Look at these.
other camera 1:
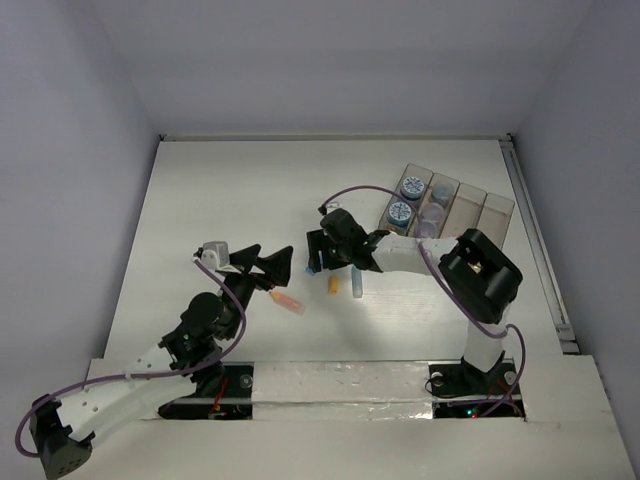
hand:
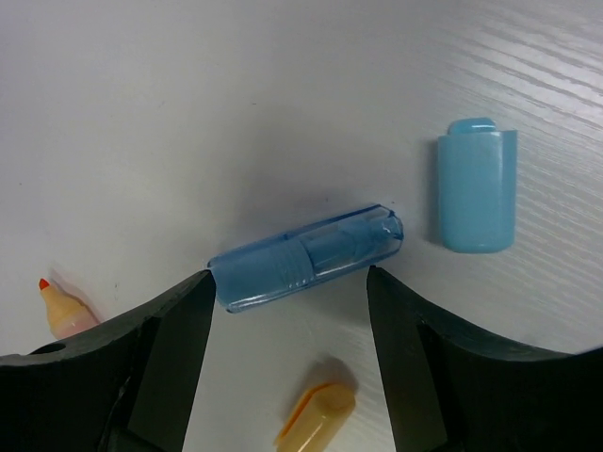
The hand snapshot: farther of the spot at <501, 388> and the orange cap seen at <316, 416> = orange cap seen at <316, 416>
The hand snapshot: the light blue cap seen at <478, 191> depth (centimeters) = 11.5
